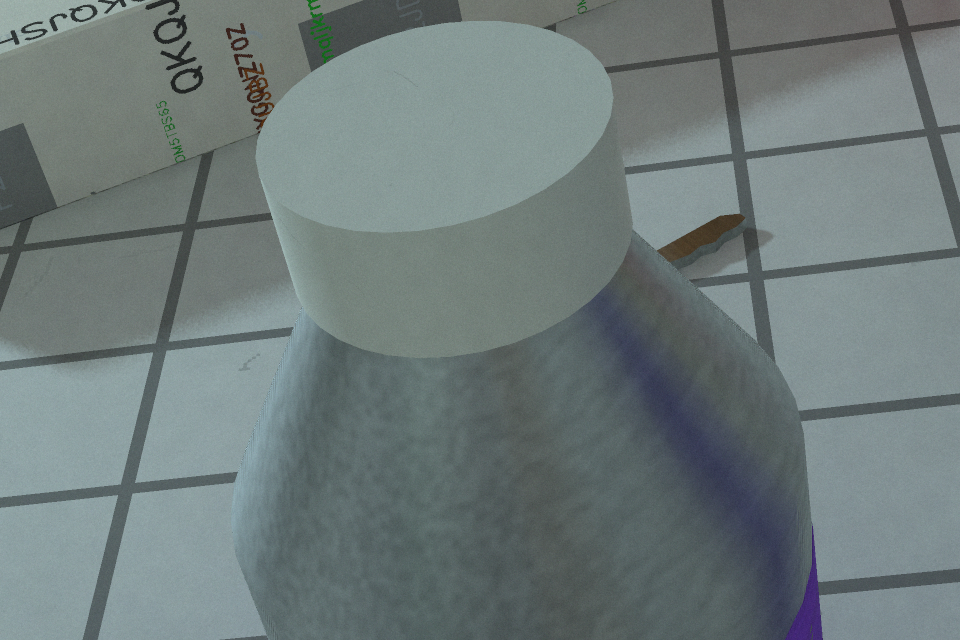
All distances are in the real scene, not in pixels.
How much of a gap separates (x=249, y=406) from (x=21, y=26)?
0.331 feet

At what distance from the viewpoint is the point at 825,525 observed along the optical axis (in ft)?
0.929

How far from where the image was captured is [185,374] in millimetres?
339

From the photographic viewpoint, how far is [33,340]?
0.355 meters

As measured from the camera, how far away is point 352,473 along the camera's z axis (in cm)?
15.6

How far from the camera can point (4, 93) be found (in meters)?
0.368

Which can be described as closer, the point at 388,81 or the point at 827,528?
the point at 388,81

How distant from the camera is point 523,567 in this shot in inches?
6.01

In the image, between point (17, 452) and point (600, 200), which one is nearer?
point (600, 200)

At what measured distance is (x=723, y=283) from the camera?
0.331 m

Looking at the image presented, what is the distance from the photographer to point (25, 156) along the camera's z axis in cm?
37.8

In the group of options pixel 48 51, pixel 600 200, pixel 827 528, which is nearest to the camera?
pixel 600 200

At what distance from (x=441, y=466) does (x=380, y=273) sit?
0.062 ft

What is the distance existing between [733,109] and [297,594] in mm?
230

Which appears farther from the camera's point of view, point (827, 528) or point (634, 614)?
point (827, 528)

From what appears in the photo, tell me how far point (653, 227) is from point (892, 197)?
45mm

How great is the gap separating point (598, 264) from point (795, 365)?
16.9 cm

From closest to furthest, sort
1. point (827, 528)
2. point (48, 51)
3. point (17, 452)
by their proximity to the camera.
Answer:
point (827, 528), point (17, 452), point (48, 51)

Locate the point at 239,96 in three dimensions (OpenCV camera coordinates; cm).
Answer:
(-5.1, -4.8, 38.9)

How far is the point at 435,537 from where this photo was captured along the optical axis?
15.3 centimetres

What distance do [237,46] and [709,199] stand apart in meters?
0.106

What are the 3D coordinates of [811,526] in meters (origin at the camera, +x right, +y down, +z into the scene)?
(0.032, 0.020, 0.179)

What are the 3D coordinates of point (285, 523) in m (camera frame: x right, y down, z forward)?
(-0.017, 0.018, 0.163)
